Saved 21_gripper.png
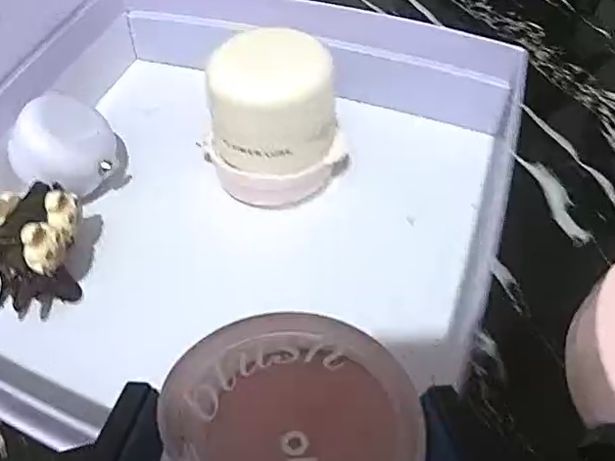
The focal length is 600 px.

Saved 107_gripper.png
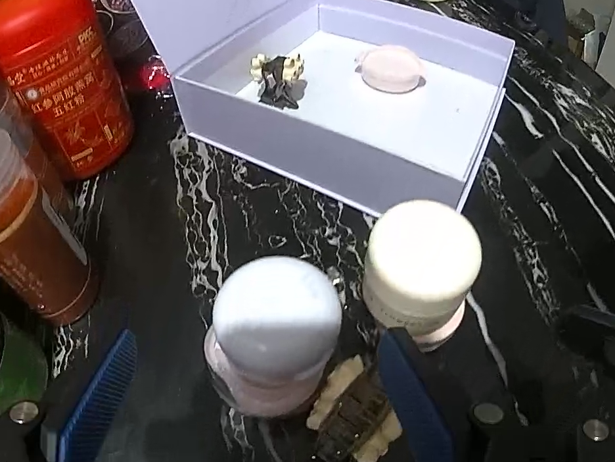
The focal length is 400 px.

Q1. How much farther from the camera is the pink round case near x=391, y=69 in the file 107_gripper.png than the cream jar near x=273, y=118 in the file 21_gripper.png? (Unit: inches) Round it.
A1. 4in.

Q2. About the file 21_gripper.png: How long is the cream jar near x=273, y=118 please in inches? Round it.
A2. 3in.

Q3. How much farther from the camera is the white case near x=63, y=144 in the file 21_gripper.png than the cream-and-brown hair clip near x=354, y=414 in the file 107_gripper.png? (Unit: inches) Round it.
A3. 4in.

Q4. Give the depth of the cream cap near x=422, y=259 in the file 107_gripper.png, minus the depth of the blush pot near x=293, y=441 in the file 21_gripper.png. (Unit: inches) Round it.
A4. 2in.

